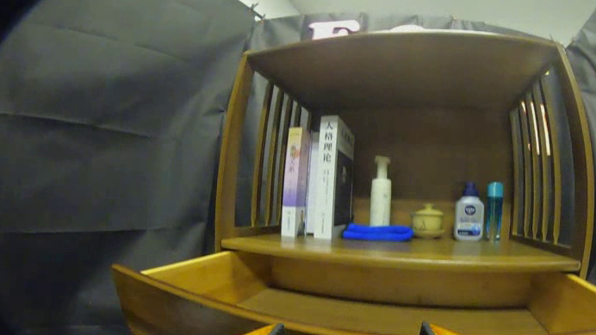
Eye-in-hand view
* **d(the slim teal bottle at pixel column 494, row 211, the folded blue cloth at pixel column 377, row 232):** 25.8 cm.
* **farther from lens, the top board at pixel column 405, row 59 or the white pump bottle at pixel column 381, row 192:** The white pump bottle.
* **camera depth of the folded blue cloth at pixel column 377, row 232:** 50.0 cm.
* **the small ceramic jar at pixel column 428, row 221/the point at column 474, row 114 closer to camera:** The small ceramic jar at pixel column 428, row 221.
